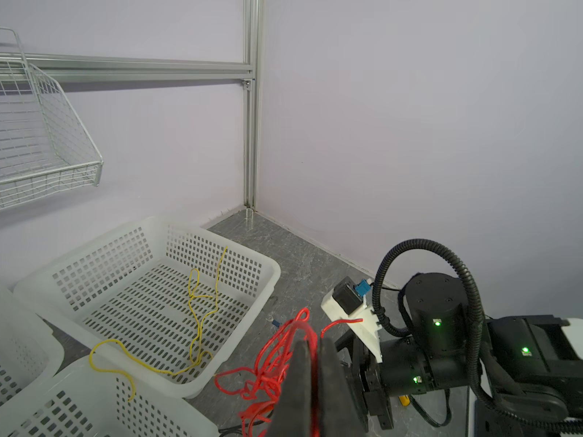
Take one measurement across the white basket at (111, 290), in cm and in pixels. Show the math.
Physical size ≈ 28.1 cm
Edges: (103, 354), (183, 225)
Size in the image = sqrt((183 - 103)^2 + (354 - 225)^2) = 152 px
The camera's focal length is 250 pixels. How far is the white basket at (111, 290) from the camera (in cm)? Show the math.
Depth = focal length * physical size / size in the image = 250 * 28.1 / 152 = 46.2 cm
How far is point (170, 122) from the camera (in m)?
0.561
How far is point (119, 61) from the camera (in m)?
0.422
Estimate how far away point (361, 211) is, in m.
0.681
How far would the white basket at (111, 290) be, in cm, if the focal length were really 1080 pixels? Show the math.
Depth = focal length * physical size / size in the image = 1080 * 28.1 / 152 = 199.7 cm
